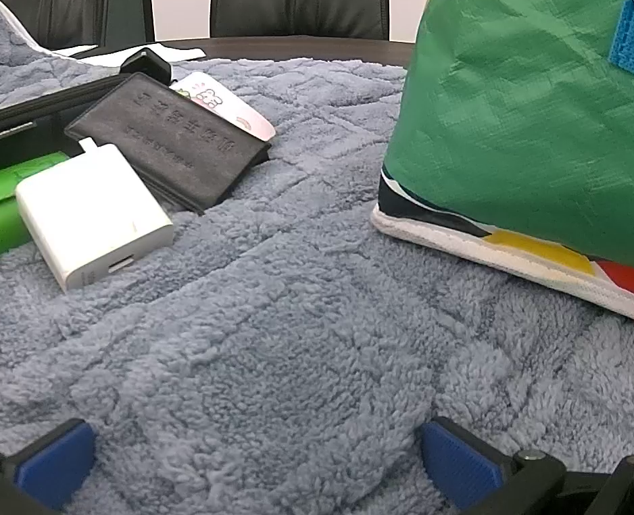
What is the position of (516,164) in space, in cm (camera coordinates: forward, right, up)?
(15.5, 6.6, 3.1)

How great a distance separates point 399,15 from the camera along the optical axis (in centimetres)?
258.9

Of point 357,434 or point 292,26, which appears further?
point 292,26

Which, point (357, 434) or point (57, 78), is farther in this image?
point (57, 78)

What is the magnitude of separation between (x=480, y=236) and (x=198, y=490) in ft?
0.451

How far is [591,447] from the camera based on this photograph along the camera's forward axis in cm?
12.6

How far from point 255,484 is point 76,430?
0.047 metres

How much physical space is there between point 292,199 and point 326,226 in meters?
0.033

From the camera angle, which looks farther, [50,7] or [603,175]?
[50,7]

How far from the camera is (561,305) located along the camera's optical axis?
0.181 metres

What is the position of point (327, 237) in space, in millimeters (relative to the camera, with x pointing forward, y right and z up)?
(215, 5, 9)

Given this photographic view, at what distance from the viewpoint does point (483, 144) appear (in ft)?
0.533

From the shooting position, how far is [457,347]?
160mm

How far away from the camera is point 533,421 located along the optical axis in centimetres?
13.6

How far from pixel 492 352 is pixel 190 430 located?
100 millimetres

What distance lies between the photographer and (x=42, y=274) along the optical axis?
18.9 cm

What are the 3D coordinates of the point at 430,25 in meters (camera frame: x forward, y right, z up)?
(0.187, 0.048, 0.095)

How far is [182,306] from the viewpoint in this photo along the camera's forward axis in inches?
6.77

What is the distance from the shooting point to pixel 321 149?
12.09 inches

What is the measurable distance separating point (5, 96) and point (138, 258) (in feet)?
1.312

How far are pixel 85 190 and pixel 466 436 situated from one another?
0.576ft

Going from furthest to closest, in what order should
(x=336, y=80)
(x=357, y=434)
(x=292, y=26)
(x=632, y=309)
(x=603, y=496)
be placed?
(x=292, y=26) → (x=336, y=80) → (x=632, y=309) → (x=357, y=434) → (x=603, y=496)

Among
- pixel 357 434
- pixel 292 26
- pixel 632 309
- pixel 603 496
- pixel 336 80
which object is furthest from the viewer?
pixel 292 26
